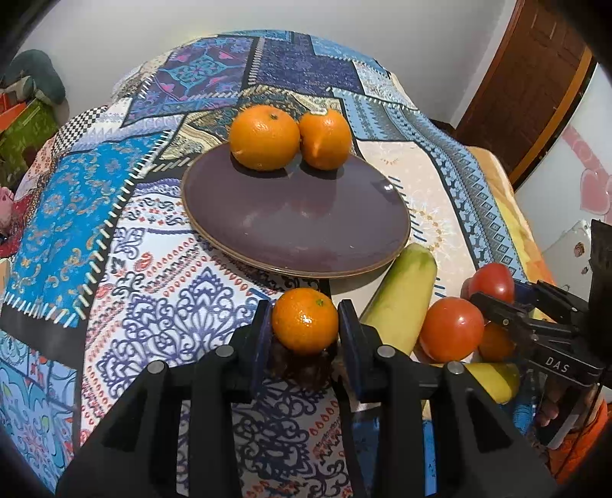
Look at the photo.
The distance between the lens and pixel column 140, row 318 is 11.4 cm.
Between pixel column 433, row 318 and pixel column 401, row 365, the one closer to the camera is pixel column 401, row 365.
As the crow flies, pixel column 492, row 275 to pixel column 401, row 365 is 14.5 cm.
